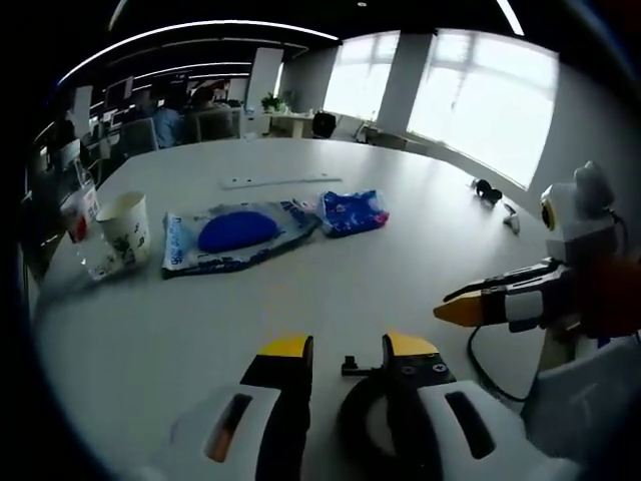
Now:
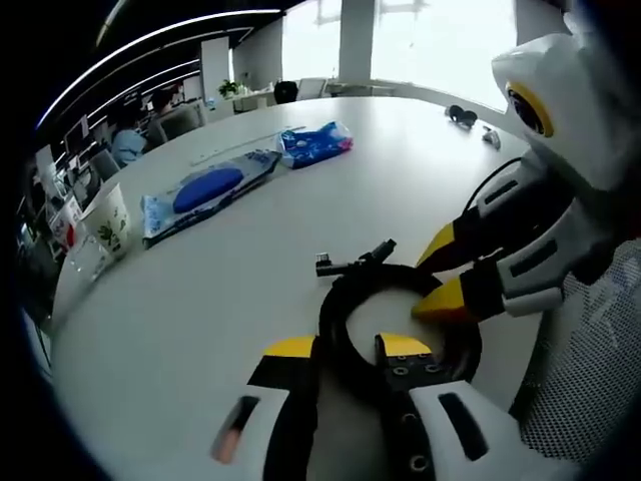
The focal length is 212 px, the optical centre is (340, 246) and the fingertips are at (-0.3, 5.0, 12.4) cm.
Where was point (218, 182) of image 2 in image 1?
[251, 230]
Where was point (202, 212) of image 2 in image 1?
[231, 263]
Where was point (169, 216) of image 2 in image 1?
[193, 251]
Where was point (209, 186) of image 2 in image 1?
[241, 231]
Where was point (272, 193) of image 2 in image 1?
[306, 261]
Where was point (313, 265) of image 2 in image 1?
[340, 365]
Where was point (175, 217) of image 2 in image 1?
[200, 256]
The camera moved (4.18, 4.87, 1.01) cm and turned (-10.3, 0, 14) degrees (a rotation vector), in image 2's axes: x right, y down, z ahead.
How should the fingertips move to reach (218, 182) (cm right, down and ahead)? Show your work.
Match in image 1: (251, 230)
Lens distortion: too large to triangulate
Estimated depth ≈ 24.4 cm
Right of the camera ≈ -16.5 cm
Down from the camera ≈ -8.7 cm
From the fingertips = (right, down, depth) - fingertips = (-16.5, -8.7, 24.4) - (-0.3, 5.0, 12.4) = (-16.2, -13.7, 12.0) cm
If I closed now, would that point be between the fingertips? no
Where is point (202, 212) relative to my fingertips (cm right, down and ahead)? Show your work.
Match in image 1: (231, 263)
Lens distortion: too large to triangulate
Estimated depth ≈ 20.9 cm
Right of the camera ≈ -16.1 cm
Down from the camera ≈ -4.0 cm
From the fingertips = (right, down, depth) - fingertips = (-16.1, -4.0, 20.9) - (-0.3, 5.0, 12.4) = (-15.8, -9.0, 8.5) cm
If I closed now, would that point be between the fingertips? no
